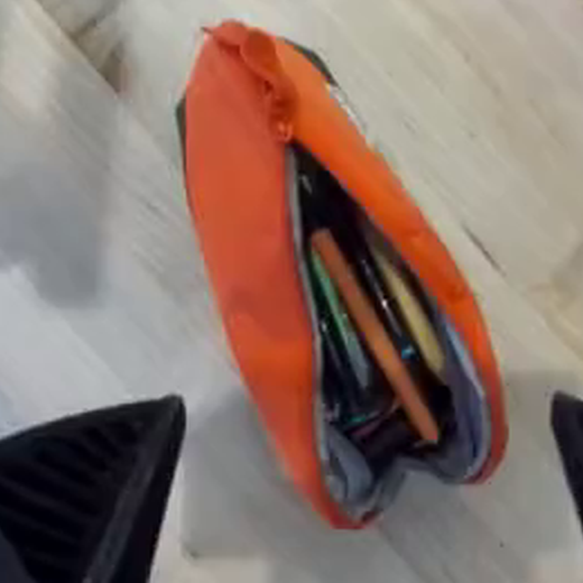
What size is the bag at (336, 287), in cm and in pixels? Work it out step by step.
Physical size ≈ 21.3 cm
Endpoints: (219, 24), (416, 466)
Apparent size = √((416 − 219)² + (466 − 24)²) = 484 px
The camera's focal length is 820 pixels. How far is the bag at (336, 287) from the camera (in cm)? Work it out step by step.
Depth = focal length × physical size ÷ apparent size = 820 × 21.3 ÷ 484 = 36.1 cm
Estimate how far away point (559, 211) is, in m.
0.42
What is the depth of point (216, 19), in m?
0.41
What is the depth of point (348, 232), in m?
0.37
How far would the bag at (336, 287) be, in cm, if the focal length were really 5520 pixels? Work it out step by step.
Depth = focal length × physical size ÷ apparent size = 5520 × 21.3 ÷ 484 = 242.9 cm
